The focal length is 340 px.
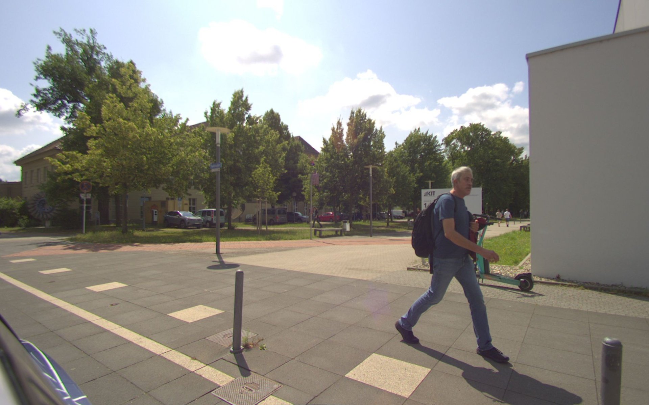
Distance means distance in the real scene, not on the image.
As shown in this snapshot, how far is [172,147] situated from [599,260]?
64.9 feet

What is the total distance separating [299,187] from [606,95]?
37.8 m

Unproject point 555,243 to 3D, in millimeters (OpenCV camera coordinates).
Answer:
(4528, 796, 6470)

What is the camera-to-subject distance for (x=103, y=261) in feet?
31.2

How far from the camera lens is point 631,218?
19.2 feet

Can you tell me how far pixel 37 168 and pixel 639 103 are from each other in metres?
51.4

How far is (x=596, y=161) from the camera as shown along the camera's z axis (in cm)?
613

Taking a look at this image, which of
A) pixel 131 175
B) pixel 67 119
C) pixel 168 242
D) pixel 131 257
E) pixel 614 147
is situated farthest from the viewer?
pixel 67 119

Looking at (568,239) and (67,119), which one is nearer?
(568,239)

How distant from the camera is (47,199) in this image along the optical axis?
84.0ft

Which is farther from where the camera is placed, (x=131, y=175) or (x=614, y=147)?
(x=131, y=175)

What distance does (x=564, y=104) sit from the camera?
6.43 metres

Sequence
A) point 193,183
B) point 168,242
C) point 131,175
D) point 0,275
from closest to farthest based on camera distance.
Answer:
point 0,275 < point 168,242 < point 131,175 < point 193,183

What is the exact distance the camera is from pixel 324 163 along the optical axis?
24.5 metres

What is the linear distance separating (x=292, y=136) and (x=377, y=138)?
21.3 meters

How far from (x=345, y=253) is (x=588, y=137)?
675cm

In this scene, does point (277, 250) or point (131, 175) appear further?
point (131, 175)

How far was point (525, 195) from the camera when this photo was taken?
74134 millimetres

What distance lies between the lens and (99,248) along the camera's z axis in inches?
495

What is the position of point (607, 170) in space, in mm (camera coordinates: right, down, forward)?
(5151, -531, 6038)

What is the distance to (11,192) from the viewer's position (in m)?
42.9

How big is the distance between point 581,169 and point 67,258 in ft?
43.8

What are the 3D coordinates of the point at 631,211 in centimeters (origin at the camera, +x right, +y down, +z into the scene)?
(541, 17, 586)
